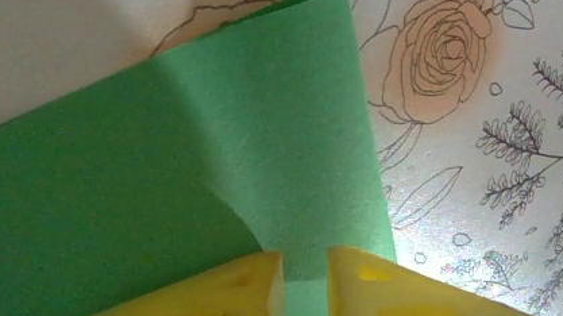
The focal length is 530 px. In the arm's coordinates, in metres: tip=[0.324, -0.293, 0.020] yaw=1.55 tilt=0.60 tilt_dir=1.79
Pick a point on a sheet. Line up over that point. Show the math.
Sheet: at (130, 189)
Where the gripper would land: (301, 270)
Gap right in the image: about -0.028 m
Gap up in the image: about 0.024 m
Image right, in the arm's axes = (cos(yaw), sin(yaw)) = (cos(1.55), sin(1.55)) = (0.021, 1.000)
Image up, in the arm's axes = (-sin(yaw), cos(yaw)) = (-1.000, 0.021)
Move = gap right * image right + gap up * image up = -0.028 * (0.021, 1.000) + 0.024 * (-1.000, 0.021) = (-0.025, -0.027) m
New position = tip + move = (0.324, -0.293) + (-0.025, -0.027) = (0.299, -0.320) m
Length of the move = sqrt((-0.025)^2 + (-0.027)^2) = 0.037 m
Lined up already (within 0.02 m)? 0.037 >= 0.02, so no
